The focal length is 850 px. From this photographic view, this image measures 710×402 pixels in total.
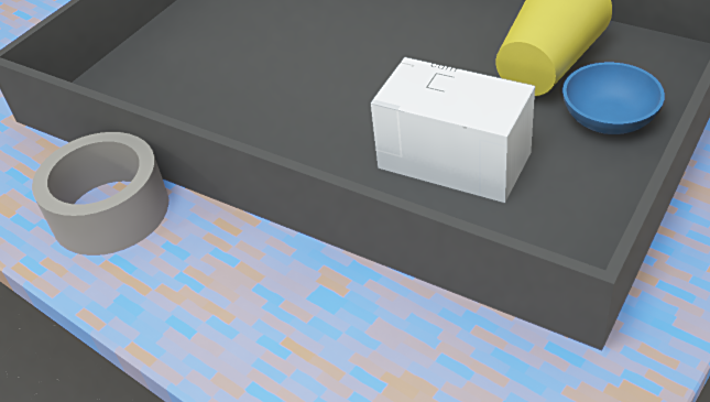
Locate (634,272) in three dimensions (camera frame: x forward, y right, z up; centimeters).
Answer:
(62.2, 20.7, -5.3)

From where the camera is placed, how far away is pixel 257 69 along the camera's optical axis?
87.1cm

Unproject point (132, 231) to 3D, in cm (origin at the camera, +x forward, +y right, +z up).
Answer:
(70.9, -18.3, -2.5)

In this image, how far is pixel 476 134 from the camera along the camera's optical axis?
66.6 centimetres

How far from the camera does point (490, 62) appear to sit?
2.761ft

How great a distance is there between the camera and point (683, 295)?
62.3 cm

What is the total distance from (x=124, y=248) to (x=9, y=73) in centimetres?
21.6

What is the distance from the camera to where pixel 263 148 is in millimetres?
784

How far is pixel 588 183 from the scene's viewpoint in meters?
0.710

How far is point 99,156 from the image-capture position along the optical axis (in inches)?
29.65

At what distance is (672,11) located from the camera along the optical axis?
82.8 centimetres

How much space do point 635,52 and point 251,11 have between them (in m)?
0.416

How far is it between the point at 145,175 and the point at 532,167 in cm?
32.6

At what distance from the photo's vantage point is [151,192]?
71.0 centimetres

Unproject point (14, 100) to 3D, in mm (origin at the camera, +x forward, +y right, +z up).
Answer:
(824, -325, 96)
